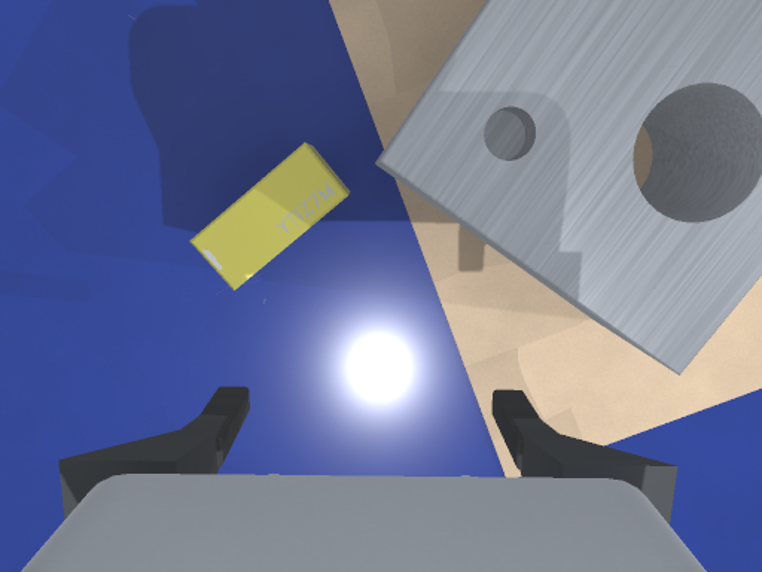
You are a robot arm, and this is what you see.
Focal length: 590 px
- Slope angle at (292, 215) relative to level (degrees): 0
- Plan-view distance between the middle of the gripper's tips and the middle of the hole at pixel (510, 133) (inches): 3.3
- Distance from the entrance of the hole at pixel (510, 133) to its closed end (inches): 0.4
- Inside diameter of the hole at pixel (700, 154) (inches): 1.5
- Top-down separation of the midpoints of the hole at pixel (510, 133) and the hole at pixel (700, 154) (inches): 2.1
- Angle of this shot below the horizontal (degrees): 79
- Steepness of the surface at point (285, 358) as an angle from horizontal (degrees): 0
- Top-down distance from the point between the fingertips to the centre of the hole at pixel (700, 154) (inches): 4.5
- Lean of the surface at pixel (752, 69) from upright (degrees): 90
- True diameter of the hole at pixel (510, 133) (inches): 0.6
